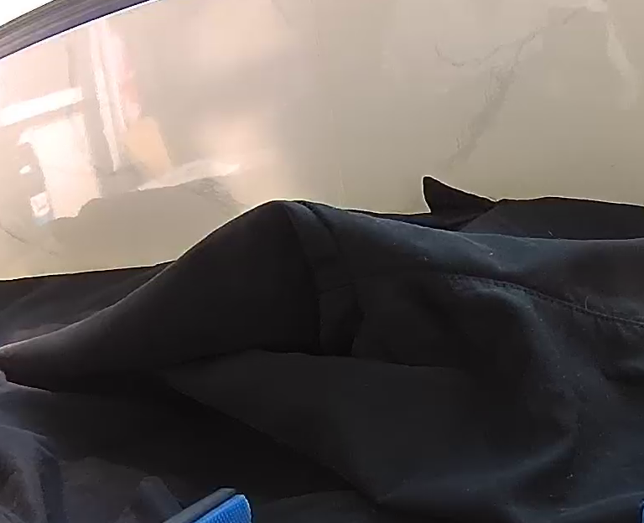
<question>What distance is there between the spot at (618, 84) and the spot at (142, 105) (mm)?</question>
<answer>Looks like 443 millimetres.</answer>
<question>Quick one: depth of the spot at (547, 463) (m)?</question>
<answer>Its depth is about 0.208 metres.</answer>
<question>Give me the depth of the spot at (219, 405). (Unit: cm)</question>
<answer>Close to 27.8 centimetres.</answer>
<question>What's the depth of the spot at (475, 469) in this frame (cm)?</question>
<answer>The depth is 21.8 centimetres.</answer>
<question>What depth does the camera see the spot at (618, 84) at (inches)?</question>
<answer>Close to 17.5 inches.</answer>
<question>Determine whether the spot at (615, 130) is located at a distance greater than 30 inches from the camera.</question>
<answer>no</answer>
